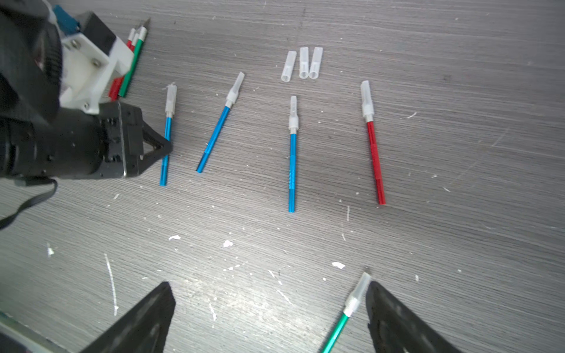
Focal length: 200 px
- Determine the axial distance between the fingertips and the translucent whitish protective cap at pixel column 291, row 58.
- 256 millimeters
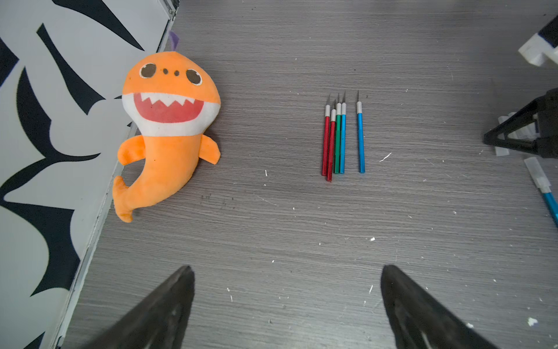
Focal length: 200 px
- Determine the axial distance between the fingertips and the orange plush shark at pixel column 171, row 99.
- 208 millimeters
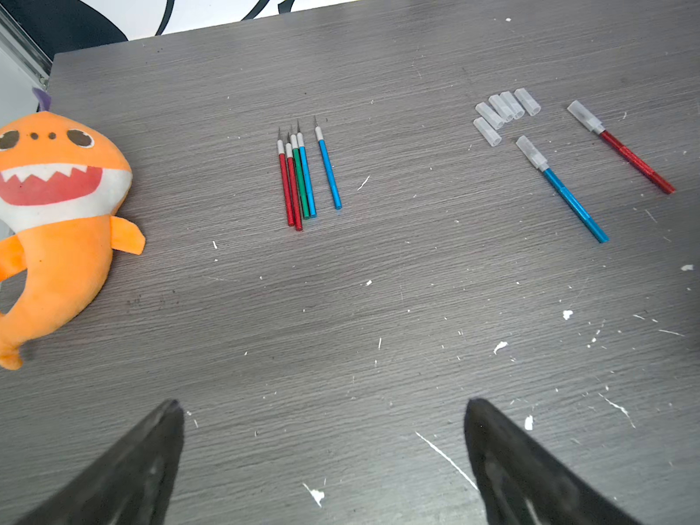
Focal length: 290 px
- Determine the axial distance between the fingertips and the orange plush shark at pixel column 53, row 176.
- 217 millimeters
